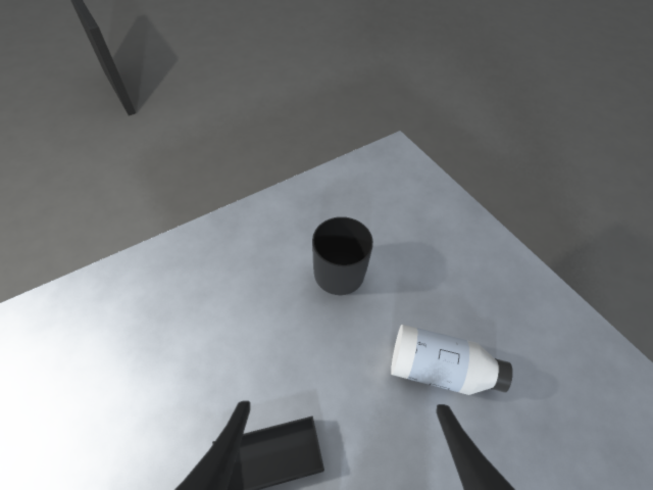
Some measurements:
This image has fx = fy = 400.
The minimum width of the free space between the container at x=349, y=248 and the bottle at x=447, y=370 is 2.7 inches.
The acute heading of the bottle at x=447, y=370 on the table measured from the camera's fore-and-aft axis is 78 degrees.
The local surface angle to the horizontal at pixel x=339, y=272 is 90 degrees.
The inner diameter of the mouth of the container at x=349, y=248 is 2.4 inches.
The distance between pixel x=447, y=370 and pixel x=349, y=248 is 7.2 inches.
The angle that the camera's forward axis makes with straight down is 34 degrees.
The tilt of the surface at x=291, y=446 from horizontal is 0 degrees.
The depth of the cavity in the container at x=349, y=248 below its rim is 2.5 inches.
